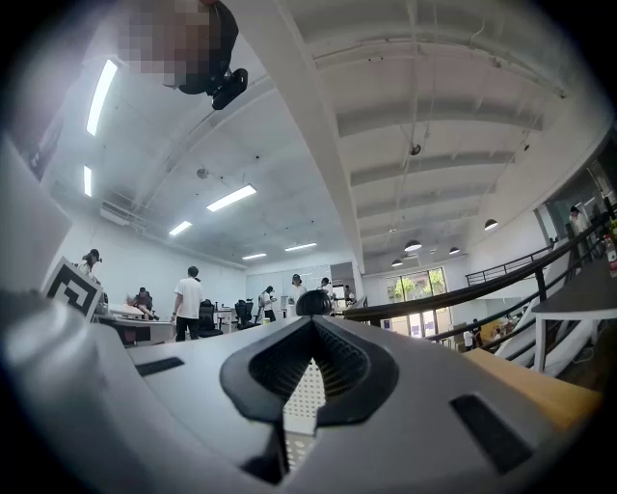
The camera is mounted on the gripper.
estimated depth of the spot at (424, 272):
5.03m
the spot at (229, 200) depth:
2.39m
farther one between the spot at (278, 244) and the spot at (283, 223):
the spot at (278, 244)
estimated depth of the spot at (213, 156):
2.31m
